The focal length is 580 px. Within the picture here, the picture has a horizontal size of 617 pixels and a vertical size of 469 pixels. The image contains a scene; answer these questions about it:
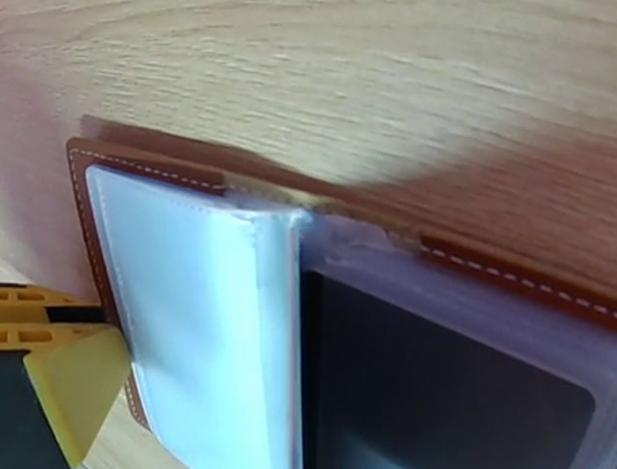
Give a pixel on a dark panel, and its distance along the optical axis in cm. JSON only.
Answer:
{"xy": [437, 433], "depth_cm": 9.2}

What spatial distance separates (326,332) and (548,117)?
0.176 ft

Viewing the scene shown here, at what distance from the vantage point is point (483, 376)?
82 millimetres

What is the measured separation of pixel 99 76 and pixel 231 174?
0.158 feet

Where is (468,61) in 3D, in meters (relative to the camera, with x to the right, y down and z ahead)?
(0.023, -0.025, 0.077)

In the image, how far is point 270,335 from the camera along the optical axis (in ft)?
0.369

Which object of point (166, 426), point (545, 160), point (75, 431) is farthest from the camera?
point (166, 426)

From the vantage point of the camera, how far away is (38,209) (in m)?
0.184

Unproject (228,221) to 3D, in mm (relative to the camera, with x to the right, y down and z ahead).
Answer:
(-15, -2, 108)

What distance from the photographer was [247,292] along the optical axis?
0.111 m

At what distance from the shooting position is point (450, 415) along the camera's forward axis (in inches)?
3.49

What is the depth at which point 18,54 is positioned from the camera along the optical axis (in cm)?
15.5

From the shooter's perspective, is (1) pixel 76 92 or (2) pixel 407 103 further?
(1) pixel 76 92

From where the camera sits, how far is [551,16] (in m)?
0.067

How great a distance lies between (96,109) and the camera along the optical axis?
0.454 feet

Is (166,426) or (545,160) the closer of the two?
(545,160)

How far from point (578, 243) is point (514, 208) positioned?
0.036 ft
